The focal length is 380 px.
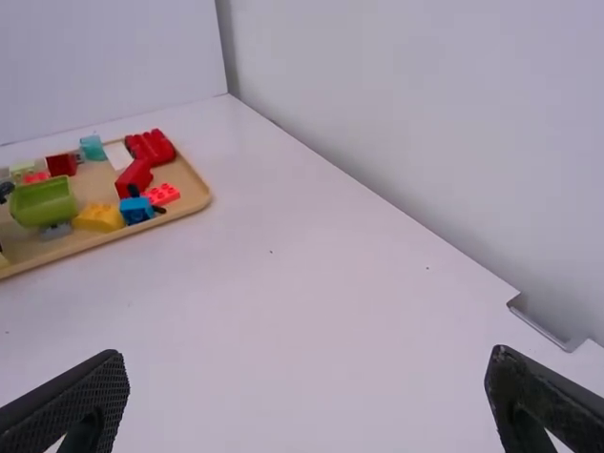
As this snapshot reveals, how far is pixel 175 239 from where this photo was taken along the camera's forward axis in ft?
1.48

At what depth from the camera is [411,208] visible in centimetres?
50.7

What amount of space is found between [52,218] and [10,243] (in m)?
0.06

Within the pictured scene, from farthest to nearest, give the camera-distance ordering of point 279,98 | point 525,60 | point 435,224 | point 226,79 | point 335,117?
point 226,79 → point 279,98 → point 335,117 → point 435,224 → point 525,60

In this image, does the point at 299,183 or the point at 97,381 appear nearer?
the point at 97,381

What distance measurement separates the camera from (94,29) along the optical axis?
0.65 m

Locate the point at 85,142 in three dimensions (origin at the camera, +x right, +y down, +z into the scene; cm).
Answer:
(-34.6, -13.4, 59.5)

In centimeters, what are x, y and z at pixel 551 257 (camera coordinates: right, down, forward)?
(24.5, 3.0, 36.4)

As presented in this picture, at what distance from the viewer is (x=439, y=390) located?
298 millimetres

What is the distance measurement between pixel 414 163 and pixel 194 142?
38.4 cm

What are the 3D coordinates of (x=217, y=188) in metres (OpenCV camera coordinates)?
(-0.122, -0.055, 0.539)

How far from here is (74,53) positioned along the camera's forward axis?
2.129ft

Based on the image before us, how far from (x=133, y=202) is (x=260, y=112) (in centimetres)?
42.4

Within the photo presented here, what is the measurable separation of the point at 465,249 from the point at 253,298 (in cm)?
26.1

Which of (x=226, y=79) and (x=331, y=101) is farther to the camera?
(x=226, y=79)

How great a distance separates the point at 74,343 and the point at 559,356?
0.43 metres

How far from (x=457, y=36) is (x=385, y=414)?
14.11 inches

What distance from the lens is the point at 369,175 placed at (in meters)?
0.56

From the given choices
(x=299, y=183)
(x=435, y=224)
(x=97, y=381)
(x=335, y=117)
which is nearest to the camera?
(x=97, y=381)

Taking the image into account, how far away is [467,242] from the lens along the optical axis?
0.45m

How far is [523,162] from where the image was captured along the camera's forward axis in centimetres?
35.8

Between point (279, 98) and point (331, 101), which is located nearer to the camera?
point (331, 101)

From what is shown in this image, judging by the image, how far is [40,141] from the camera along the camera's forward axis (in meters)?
0.67
